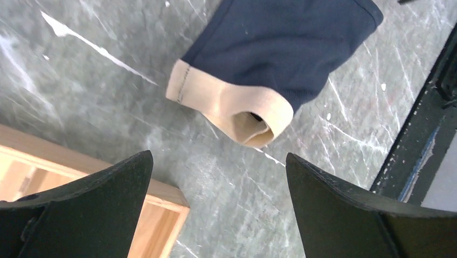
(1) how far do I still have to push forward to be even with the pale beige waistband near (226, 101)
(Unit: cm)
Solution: 7.6 cm.
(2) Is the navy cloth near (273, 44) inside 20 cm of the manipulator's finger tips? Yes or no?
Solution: Yes.
